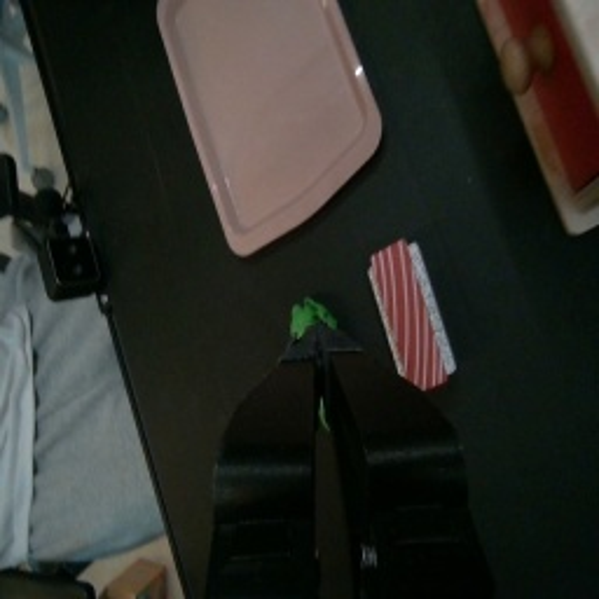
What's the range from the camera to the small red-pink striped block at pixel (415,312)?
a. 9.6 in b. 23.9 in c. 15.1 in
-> a.
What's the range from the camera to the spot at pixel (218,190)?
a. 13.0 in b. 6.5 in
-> a.
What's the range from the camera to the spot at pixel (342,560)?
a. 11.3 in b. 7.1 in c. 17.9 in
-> a.
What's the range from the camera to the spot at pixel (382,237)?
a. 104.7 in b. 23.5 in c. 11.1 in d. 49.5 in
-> c.
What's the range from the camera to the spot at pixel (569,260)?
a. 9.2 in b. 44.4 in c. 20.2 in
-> a.
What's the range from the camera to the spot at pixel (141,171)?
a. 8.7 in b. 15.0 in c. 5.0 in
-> b.
